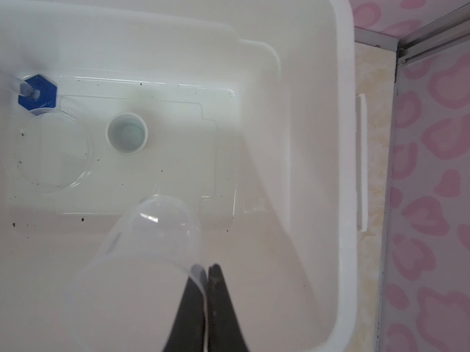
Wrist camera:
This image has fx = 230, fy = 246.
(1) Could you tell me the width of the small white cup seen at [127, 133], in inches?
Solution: 1.7 in wide.
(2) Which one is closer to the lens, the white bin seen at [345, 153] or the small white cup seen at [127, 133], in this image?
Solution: The white bin is in front.
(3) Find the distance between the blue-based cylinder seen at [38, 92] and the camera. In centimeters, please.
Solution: 27.2 cm or so.
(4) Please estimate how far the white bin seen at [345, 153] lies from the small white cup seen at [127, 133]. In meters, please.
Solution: Roughly 0.213 m in a straight line.
